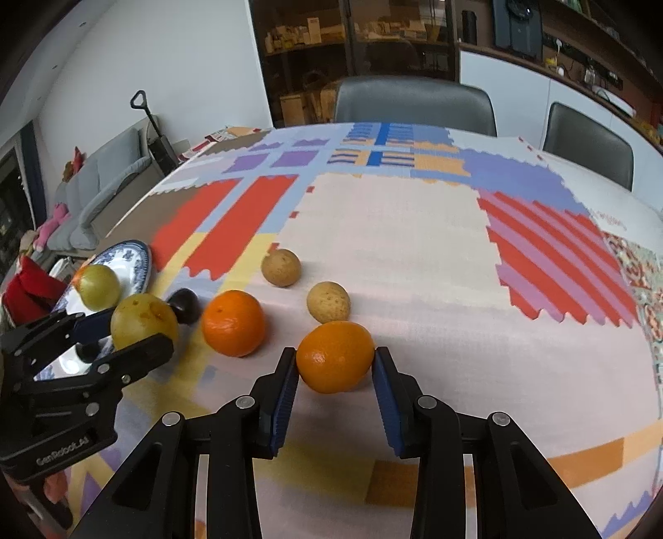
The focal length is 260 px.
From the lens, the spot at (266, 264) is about 6.6 inches away.
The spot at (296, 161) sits 13.1 inches from the camera.
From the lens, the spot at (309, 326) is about 6.2 inches away.
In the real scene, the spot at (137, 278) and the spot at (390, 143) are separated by 15.2 inches, point to point.
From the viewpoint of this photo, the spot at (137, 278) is 7.7 inches away.
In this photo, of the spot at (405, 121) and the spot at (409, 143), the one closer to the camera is the spot at (409, 143).
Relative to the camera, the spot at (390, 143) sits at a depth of 13.8 inches.
